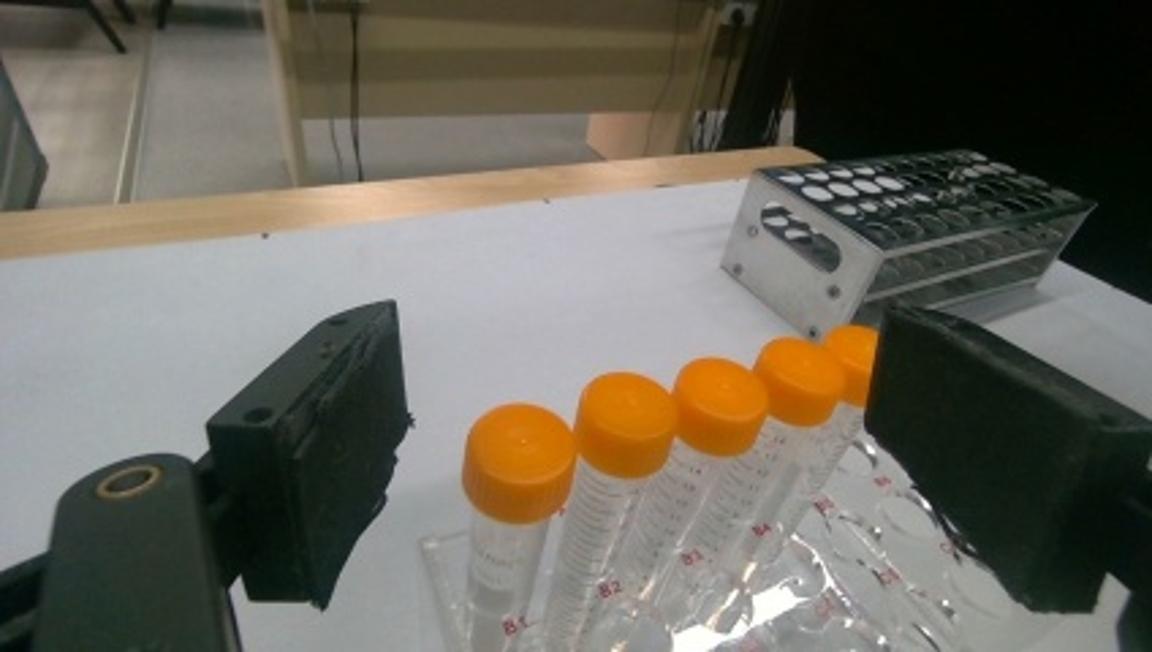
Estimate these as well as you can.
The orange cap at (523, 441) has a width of 20 millimetres.
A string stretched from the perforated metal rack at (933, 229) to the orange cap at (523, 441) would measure 324 millimetres.
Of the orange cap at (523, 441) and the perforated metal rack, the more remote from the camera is the perforated metal rack.
